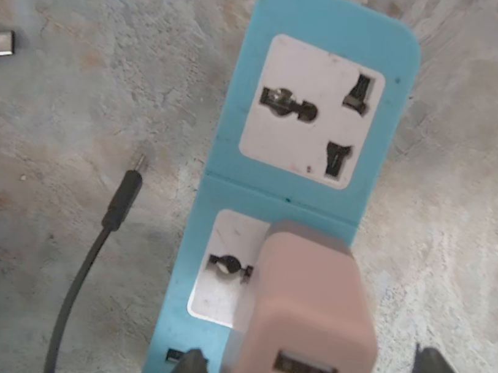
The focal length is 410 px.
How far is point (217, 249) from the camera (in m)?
0.125
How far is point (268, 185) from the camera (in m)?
0.122
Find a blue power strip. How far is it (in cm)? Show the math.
Pixel: (248, 187)
Edges: (198, 190), (352, 240)
Span in the image = sqrt((352 - 198)^2 + (240 - 190)^2) = 162 px
Physical span: about 4.8 cm
Distance from the camera = focal length * physical span / span in the image = 410 * 4.8 / 162 = 12.1 cm
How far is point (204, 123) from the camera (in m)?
0.148
